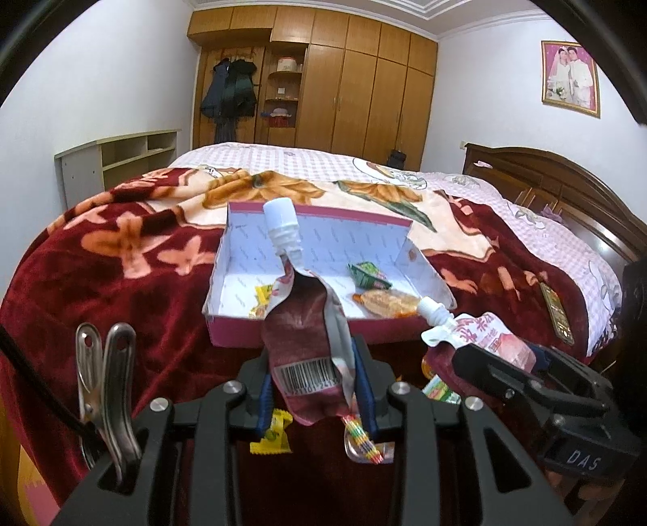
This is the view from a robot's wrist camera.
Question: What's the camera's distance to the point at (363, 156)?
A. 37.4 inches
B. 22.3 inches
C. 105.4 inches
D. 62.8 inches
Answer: C. 105.4 inches

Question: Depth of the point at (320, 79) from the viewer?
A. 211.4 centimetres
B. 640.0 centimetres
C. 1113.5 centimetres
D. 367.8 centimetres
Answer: A. 211.4 centimetres

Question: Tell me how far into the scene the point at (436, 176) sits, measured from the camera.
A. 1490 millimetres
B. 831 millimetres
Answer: A. 1490 millimetres

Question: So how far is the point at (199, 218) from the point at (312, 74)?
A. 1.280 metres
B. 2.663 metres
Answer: B. 2.663 metres

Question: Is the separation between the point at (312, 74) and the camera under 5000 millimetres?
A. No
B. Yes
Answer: B. Yes

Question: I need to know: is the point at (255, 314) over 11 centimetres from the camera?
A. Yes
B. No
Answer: A. Yes

